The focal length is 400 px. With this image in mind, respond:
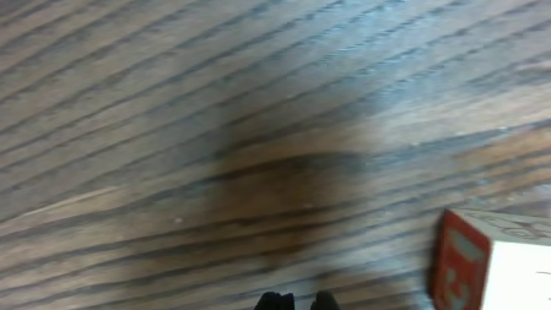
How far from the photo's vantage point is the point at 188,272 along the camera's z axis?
4.66 inches

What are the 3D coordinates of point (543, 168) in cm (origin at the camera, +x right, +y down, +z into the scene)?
(7.4, 0.4, 10.7)

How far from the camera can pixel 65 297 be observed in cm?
12.2

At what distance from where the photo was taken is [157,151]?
115 mm

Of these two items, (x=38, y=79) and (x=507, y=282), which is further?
(x=38, y=79)

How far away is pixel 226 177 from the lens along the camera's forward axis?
11.4 centimetres

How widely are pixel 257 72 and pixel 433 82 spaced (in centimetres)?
4.8

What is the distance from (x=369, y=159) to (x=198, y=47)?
57 mm

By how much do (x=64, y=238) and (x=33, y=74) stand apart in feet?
0.159

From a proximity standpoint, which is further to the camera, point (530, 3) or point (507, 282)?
point (530, 3)

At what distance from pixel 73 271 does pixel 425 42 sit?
12.2cm

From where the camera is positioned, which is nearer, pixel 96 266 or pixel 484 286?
pixel 484 286

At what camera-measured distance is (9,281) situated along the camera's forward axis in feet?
0.404

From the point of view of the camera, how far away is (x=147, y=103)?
114 millimetres

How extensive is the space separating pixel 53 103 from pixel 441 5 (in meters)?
0.111

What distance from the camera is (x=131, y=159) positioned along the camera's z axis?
0.381 feet

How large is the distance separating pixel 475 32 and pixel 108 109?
10.3 cm

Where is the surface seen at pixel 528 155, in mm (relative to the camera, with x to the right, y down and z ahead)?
(70, 0, 107)

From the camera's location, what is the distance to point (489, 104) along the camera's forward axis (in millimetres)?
107

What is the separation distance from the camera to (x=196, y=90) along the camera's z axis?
113 millimetres

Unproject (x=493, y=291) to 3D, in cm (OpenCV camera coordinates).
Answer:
(4.7, 2.9, 8.2)
